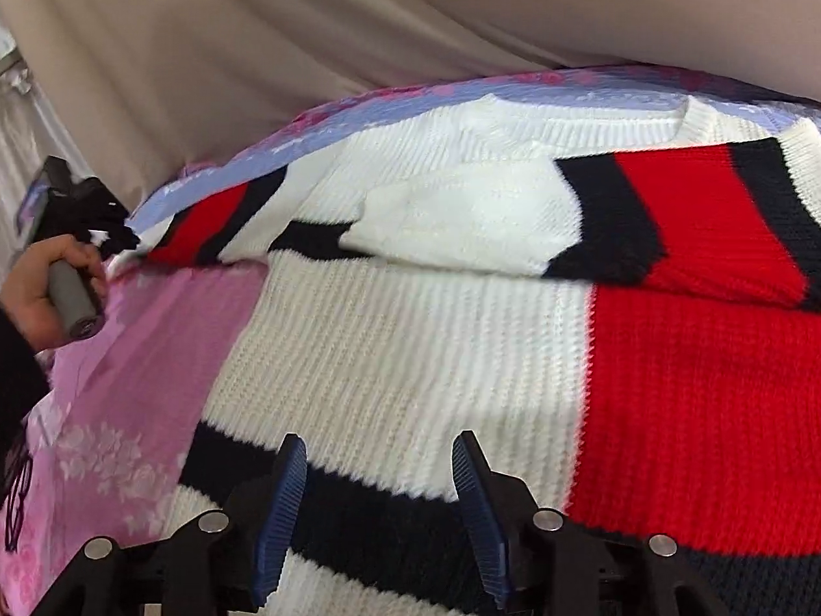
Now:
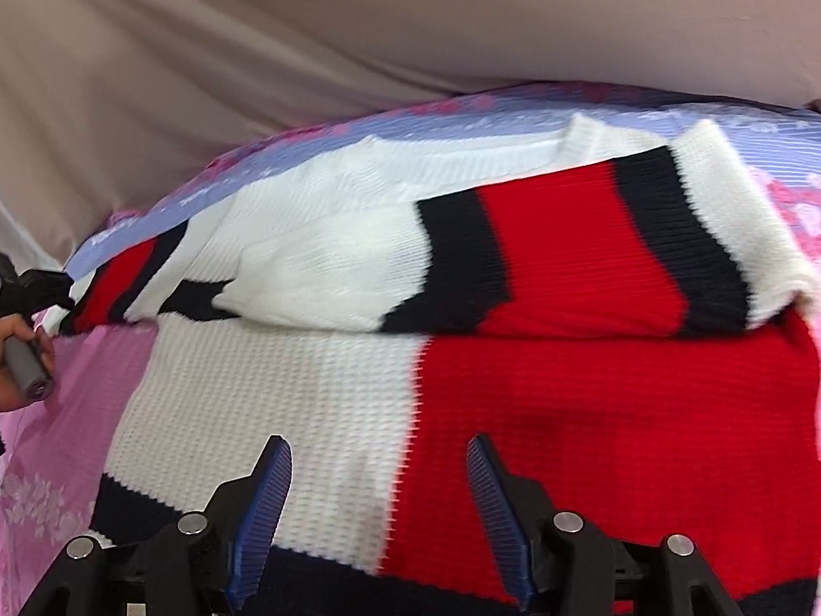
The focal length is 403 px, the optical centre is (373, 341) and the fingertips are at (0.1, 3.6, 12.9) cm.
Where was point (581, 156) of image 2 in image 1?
[700, 137]
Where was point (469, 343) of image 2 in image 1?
[637, 294]
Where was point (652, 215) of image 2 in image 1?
[768, 199]
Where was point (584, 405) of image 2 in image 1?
[739, 359]
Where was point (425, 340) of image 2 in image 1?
[592, 287]
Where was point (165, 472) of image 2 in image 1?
[288, 417]
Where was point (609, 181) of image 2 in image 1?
[729, 163]
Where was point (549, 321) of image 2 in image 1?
[704, 281]
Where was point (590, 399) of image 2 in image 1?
[744, 354]
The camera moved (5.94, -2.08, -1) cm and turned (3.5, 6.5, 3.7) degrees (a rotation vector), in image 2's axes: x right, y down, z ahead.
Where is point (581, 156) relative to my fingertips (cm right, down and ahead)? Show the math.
In image 1: (700, 137)
Lens distortion: too large to triangulate
Depth by eye ≈ 24.4 cm
Right of the camera ≈ 15.2 cm
Down from the camera ≈ -13.5 cm
From the fingertips = (right, down, depth) − fingertips = (15.2, -13.5, 24.4) − (0.1, 3.6, 12.9) = (15.1, -17.1, 11.5) cm
Is that point where the fingertips would close? no
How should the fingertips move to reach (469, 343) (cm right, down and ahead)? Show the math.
In image 1: (637, 294)
Lens distortion: too large to triangulate
Depth by eye ≈ 18.8 cm
Right of the camera = (x − centre x) × depth ÷ focal length = (469 − 373) × 18.8 ÷ 403 = 4.5 cm
Down from the camera = (y − centre y) × depth ÷ focal length = (343 − 341) × 18.8 ÷ 403 = 0.1 cm
From the fingertips = (right, down, depth) − fingertips = (4.5, 0.1, 18.8) − (0.1, 3.6, 12.9) = (4.4, -3.5, 5.9) cm
Is that point where the fingertips would close? no
